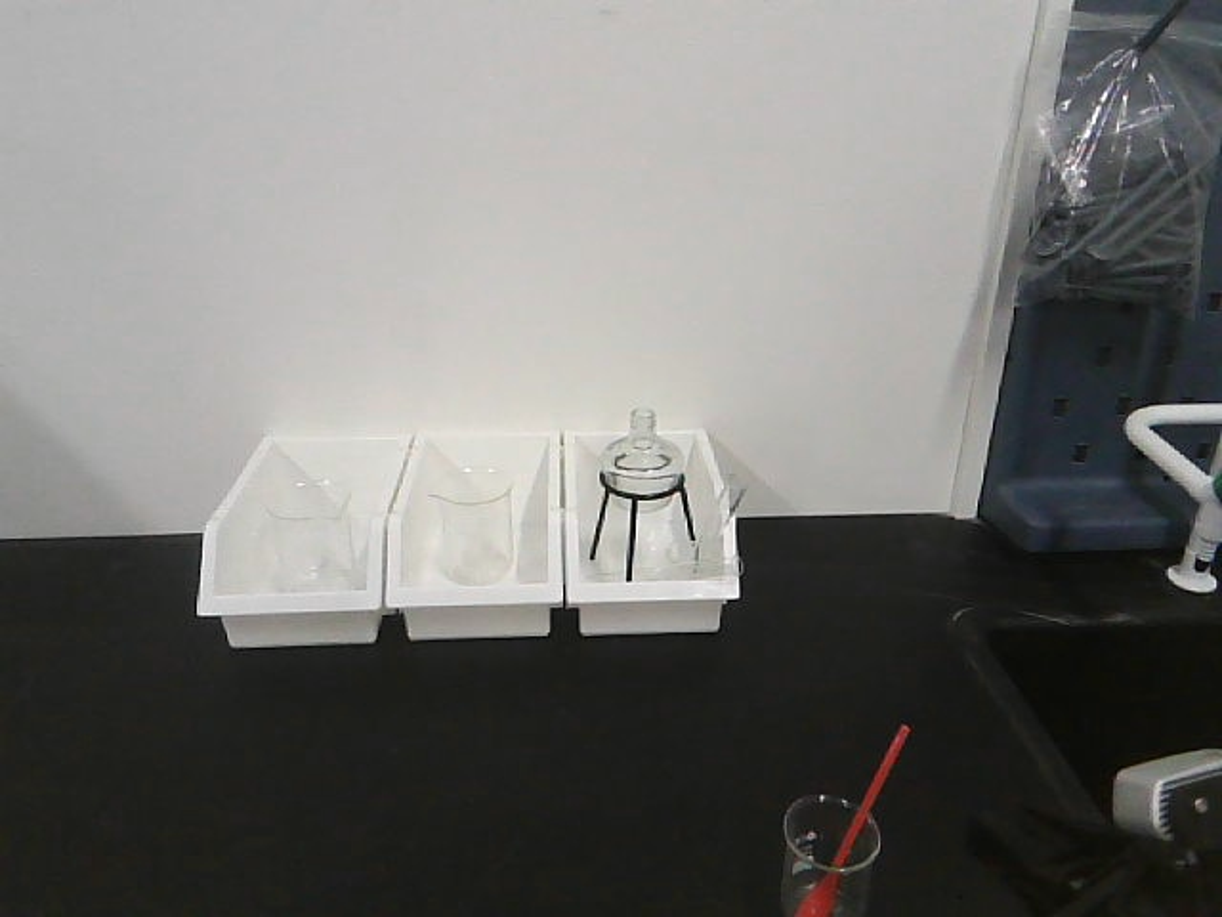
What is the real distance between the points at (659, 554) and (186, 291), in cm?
55.0
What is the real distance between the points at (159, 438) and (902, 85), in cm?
83.4
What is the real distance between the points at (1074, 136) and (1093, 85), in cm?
5.2
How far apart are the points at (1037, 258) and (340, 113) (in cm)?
66.7
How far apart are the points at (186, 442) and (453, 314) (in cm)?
32.5
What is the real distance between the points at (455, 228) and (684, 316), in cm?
24.6
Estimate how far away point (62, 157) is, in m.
0.87
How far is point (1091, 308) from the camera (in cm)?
96.5
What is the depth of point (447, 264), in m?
0.93
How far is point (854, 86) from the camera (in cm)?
89.1
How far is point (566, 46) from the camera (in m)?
0.86
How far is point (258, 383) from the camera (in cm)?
98.0
